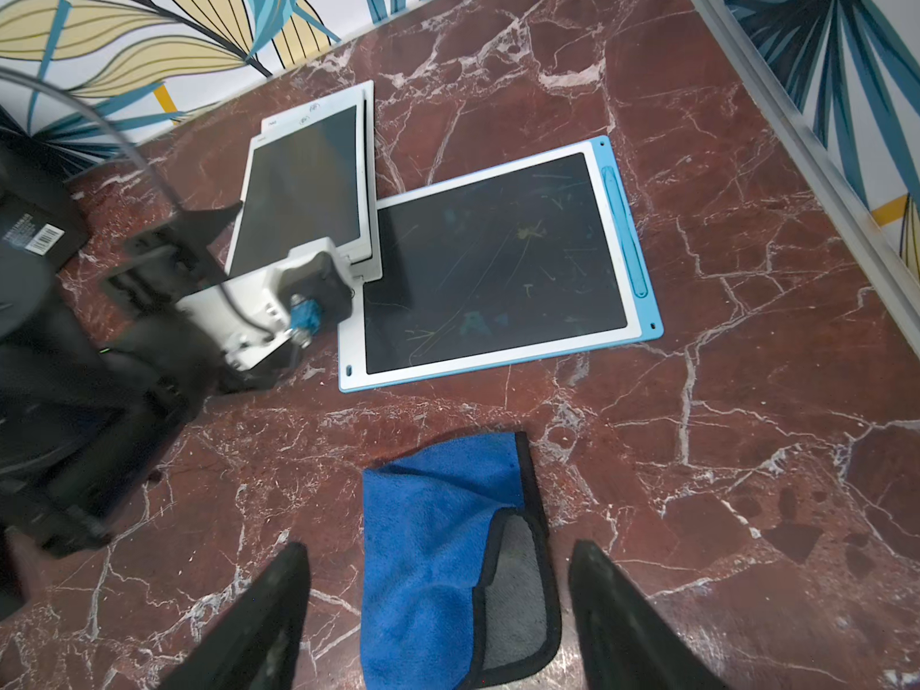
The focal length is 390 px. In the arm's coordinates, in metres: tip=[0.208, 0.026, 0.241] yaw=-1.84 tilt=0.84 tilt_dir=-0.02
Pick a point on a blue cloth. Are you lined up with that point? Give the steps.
Blue cloth: at (436, 494)
Going straight down, the gripper lands at: (509, 514)
Error right in the image ≈ -0.057 m
Error up in the image ≈ 0.011 m
Image right, in the arm's axes = (cos(yaw), sin(yaw)) = (cos(-1.84), sin(-1.84)) = (-0.266, -0.964)
Image up, in the arm's axes = (-sin(yaw), cos(yaw)) = (0.964, -0.266)
Move = error right × image right + error up × image up = -0.057 × (-0.266, -0.964) + 0.011 × (0.964, -0.266) = (0.026, 0.052) m
New position = tip + move = (0.208, 0.026) + (0.026, 0.052) = (0.234, 0.078) m
Distance to move = √(0.026² + 0.052²) = 0.058 m
Lined up (within 0.02 m)? 0.058 ≥ 0.02, so no
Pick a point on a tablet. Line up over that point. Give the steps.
Tablet: at (516, 279)
Going straight down, the gripper lands at: (509, 514)
Error right in the image ≈ 0.012 m
Error up in the image ≈ 0.185 m
Image right, in the arm's axes = (cos(yaw), sin(yaw)) = (cos(-1.84), sin(-1.84)) = (-0.266, -0.964)
Image up, in the arm's axes = (-sin(yaw), cos(yaw)) = (0.964, -0.266)
Move = error right × image right + error up × image up = 0.012 × (-0.266, -0.964) + 0.185 × (0.964, -0.266) = (0.175, -0.061) m
New position = tip + move = (0.208, 0.026) + (0.175, -0.061) = (0.383, -0.035) m
Distance to move = √(0.175² + (-0.061)²) = 0.185 m
Lined up to begin with (within 0.02 m)? 0.185 ≥ 0.02, so no
